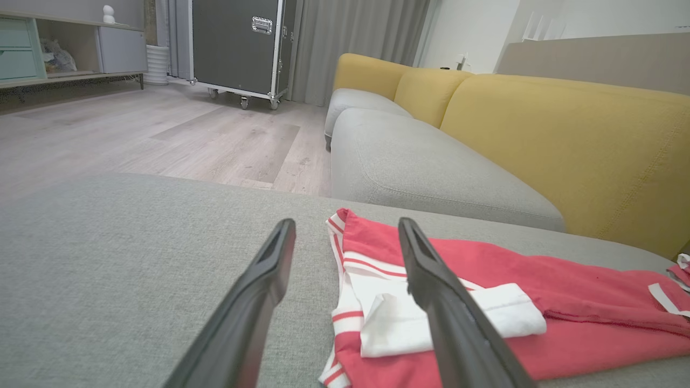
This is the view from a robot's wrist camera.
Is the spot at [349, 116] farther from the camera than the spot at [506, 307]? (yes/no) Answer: Yes
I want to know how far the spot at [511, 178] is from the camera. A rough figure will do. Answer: Roughly 0.8 metres
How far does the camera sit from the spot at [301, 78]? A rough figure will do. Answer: Roughly 3.3 metres
